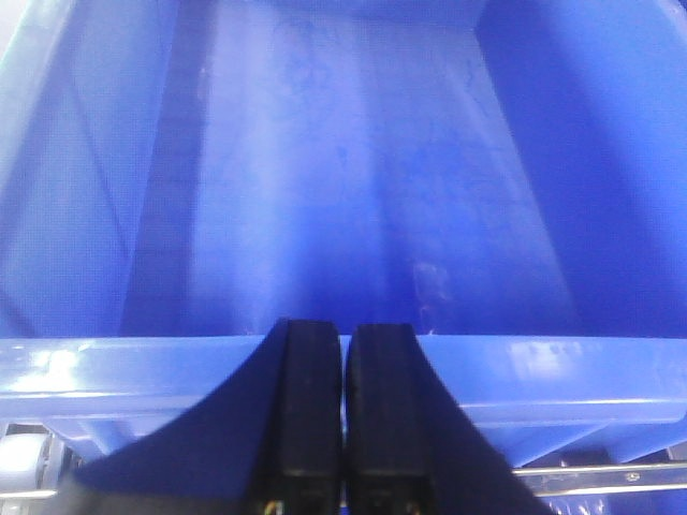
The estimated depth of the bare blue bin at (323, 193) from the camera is 40.8 cm.
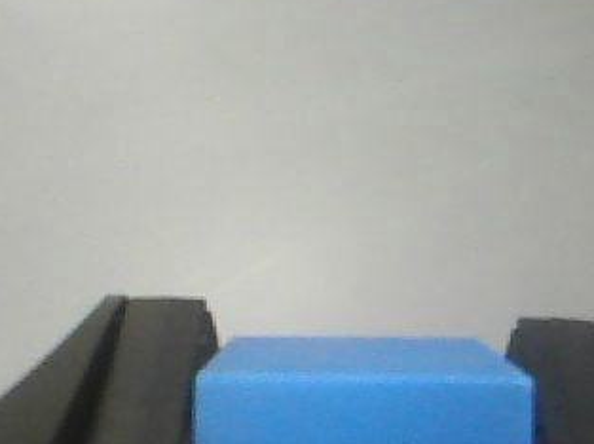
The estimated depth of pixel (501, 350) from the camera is 117.3 cm.
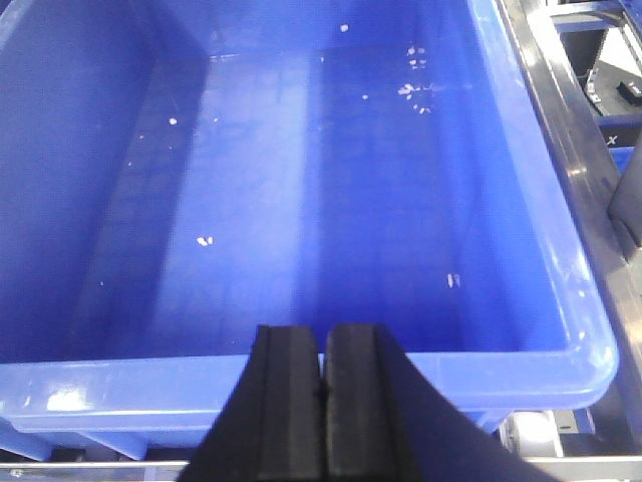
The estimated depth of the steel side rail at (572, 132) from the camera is 45.9 cm.
